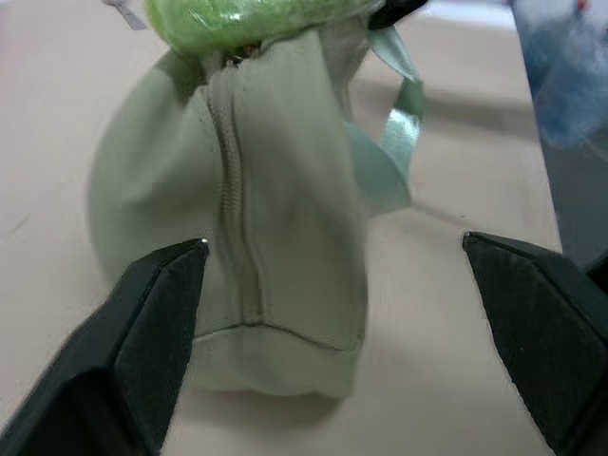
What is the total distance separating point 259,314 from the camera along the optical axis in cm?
13.2

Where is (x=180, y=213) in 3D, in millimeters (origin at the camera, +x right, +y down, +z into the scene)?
(-38, -4, 116)

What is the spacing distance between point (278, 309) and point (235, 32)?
0.302ft

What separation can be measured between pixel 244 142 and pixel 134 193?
1.52 inches

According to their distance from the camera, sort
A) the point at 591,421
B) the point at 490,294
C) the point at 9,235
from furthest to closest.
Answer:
the point at 9,235
the point at 490,294
the point at 591,421

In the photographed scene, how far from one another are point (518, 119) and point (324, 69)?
1.147 feet

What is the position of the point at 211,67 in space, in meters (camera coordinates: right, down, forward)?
(-0.030, -0.051, 0.121)

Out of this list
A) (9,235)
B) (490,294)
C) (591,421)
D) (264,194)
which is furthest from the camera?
(9,235)

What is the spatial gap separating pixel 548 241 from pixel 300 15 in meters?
0.25

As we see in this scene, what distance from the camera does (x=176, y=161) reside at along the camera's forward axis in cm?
11.2

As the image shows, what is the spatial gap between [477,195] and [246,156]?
0.822ft

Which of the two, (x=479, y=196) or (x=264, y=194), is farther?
(x=479, y=196)

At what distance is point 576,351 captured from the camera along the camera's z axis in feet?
0.20

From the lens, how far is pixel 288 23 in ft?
0.40

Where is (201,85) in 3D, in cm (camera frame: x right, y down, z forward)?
(-3.3, -4.5, 11.9)

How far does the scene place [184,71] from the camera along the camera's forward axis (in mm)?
125

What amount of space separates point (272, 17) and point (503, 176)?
275mm

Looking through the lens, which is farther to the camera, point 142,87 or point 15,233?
point 15,233

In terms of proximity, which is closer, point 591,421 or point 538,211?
point 591,421

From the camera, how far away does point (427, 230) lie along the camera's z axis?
0.28 m

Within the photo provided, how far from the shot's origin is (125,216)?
11.7cm

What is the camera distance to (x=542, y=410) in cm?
7.0

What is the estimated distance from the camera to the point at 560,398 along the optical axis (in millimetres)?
66
